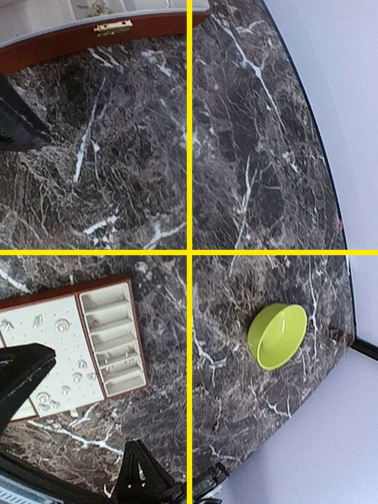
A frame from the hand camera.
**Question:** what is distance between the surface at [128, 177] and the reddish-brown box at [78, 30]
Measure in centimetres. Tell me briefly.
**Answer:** Looks like 16.2 cm.

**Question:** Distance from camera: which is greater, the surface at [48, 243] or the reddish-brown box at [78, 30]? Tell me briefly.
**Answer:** That's the surface at [48, 243].

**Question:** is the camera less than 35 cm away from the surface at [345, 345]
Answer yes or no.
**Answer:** No

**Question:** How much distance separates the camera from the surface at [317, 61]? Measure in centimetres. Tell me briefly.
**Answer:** 35.6 cm, roughly.

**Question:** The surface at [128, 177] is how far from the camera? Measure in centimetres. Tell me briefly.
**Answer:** That's 29.4 cm.

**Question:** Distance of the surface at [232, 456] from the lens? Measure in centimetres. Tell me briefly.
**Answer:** 54.5 cm, roughly.

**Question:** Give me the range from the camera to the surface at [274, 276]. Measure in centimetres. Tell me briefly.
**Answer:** The surface at [274, 276] sits about 44.8 cm away.

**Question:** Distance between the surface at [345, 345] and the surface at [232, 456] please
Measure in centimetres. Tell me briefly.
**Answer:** Approximately 42.2 cm.

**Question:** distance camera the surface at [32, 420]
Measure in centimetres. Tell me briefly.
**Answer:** 29.1 cm, roughly.

